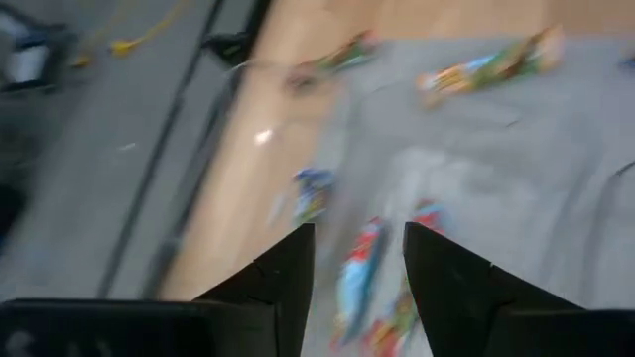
The range from the camera to the surface at [592, 283] is 10.4 inches.
Of the surface at [176, 79] and the surface at [94, 83], the more distant from the viewpoint is the surface at [94, 83].
The surface at [50, 65] has a depth from the camera of 96.1 inches.
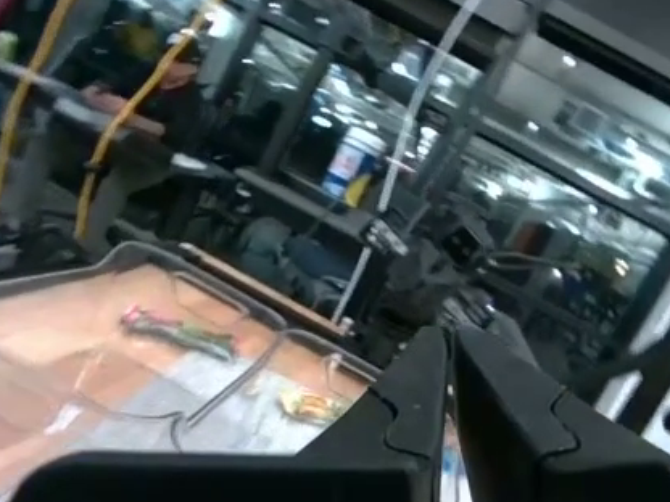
The range from the camera to the surface at [632, 280] is 110.8 inches.
Of the surface at [387, 438] and the surface at [152, 275], the more distant from the viewpoint is the surface at [152, 275].
The surface at [240, 123] has a depth from the camera of 104.3 inches.
